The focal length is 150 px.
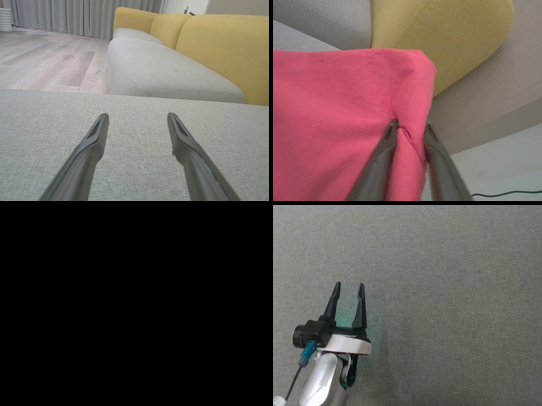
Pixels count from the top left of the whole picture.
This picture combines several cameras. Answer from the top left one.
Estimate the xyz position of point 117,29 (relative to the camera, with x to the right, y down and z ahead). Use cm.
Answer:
(-25.8, -106.9, 224.6)

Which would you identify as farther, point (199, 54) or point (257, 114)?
point (199, 54)

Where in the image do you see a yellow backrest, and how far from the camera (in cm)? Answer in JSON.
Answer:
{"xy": [245, 51], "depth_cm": 71.4}

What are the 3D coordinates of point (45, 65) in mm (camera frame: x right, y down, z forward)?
(-843, -331, 1404)

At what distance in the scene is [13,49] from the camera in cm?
167.3

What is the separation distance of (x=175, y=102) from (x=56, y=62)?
4.956 ft

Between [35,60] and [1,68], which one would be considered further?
[35,60]

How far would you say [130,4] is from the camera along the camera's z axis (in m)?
3.11

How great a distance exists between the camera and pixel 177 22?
5.015ft

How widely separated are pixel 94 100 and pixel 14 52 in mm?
1855

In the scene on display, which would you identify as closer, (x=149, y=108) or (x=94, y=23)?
(x=149, y=108)

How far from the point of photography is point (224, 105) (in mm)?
384

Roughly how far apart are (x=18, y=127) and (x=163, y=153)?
0.20 metres

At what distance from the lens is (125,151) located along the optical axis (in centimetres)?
18.2

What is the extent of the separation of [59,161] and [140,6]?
3.65 meters

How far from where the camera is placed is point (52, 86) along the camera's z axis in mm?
1077

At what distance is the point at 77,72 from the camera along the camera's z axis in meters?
1.39

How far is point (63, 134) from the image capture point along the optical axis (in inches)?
7.68
